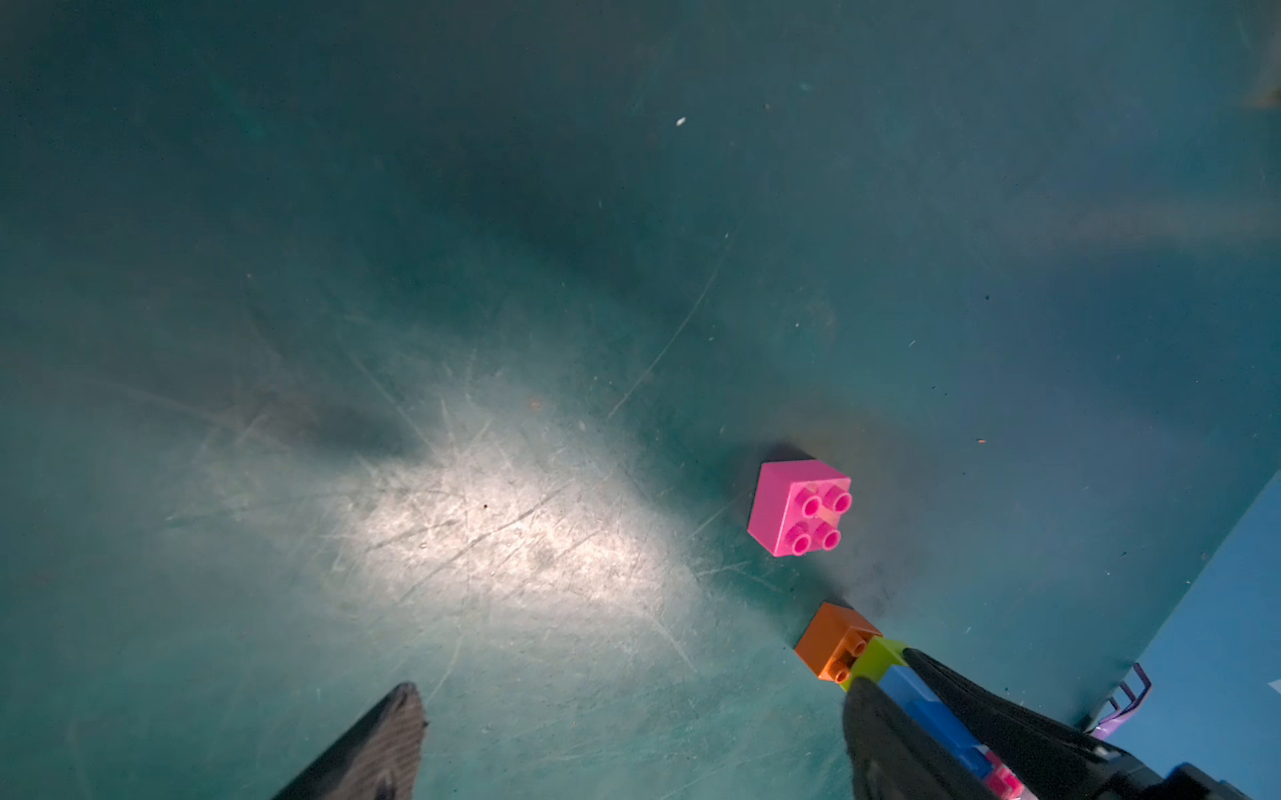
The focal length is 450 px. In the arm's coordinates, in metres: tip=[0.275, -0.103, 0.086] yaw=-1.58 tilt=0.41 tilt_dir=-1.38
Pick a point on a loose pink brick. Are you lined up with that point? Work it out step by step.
Loose pink brick: pixel (801, 509)
Going straight down, the gripper lands at: (555, 498)
Error right in the picture ~ 0.092 m
Error up in the picture ~ -0.015 m
Picture right, in the arm's axes = (cos(yaw), sin(yaw)) = (cos(-1.58), sin(-1.58)) = (-0.009, -1.000)
Picture up, in the arm's axes = (-sin(yaw), cos(yaw)) = (1.000, -0.009)
Move = error right * picture right + error up * picture up = 0.092 * (-0.009, -1.000) + (-0.015) * (1.000, -0.009) = (-0.016, -0.092) m
Target = tip + move = (0.275, -0.103) + (-0.016, -0.092) = (0.259, -0.195) m
Length of the move = sqrt((-0.016)**2 + (-0.092)**2) = 0.093 m
Lined up (within 0.02 m)? 0.093 >= 0.02, so no
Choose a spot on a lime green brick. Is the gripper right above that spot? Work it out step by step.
Lime green brick: pixel (876, 659)
Going straight down, the gripper lands at: (555, 498)
Error right in the picture ~ 0.145 m
Error up in the picture ~ -0.104 m
Picture right, in the arm's axes = (cos(yaw), sin(yaw)) = (cos(-1.58), sin(-1.58)) = (-0.009, -1.000)
Picture up, in the arm's axes = (-sin(yaw), cos(yaw)) = (1.000, -0.009)
Move = error right * picture right + error up * picture up = 0.145 * (-0.009, -1.000) + (-0.104) * (1.000, -0.009) = (-0.105, -0.144) m
Target = tip + move = (0.275, -0.103) + (-0.105, -0.144) = (0.170, -0.247) m
Length of the move = sqrt((-0.105)**2 + (-0.144)**2) = 0.178 m
Lined up (within 0.02 m)? 0.178 >= 0.02, so no
